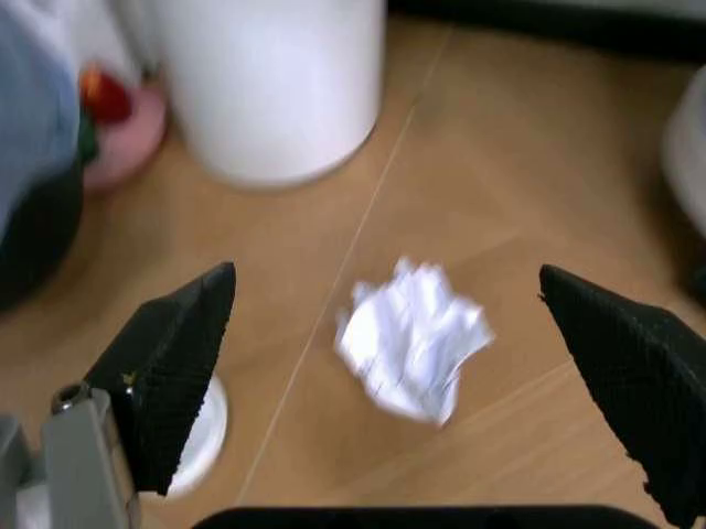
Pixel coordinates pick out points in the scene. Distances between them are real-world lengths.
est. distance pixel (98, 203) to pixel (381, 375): 49 cm
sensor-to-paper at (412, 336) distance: 35 cm
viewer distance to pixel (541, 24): 73 cm
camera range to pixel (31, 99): 28 cm
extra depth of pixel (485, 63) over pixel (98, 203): 15 cm
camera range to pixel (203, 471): 35 cm
